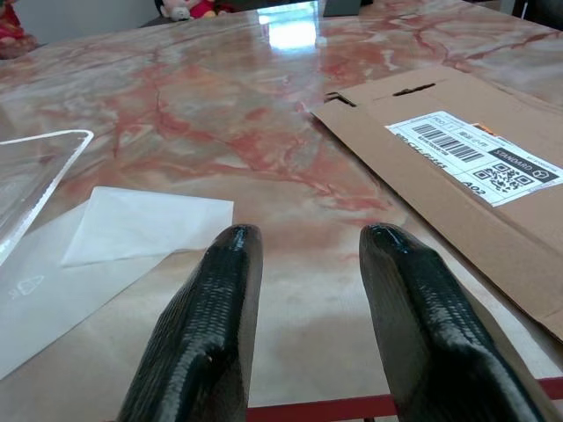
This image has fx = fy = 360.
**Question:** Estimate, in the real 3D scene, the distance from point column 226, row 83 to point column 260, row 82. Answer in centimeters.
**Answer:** My estimate is 4.1 centimeters.

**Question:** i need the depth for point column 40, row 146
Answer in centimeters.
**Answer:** Roughly 30.9 centimeters.

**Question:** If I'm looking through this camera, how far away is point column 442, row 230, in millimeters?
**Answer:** Approximately 174 millimeters.

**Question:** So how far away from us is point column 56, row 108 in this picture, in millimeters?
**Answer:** About 414 millimeters from the camera.

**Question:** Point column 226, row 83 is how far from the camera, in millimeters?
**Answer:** It's about 401 millimeters away.

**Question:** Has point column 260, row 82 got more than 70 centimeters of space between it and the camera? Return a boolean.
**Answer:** false

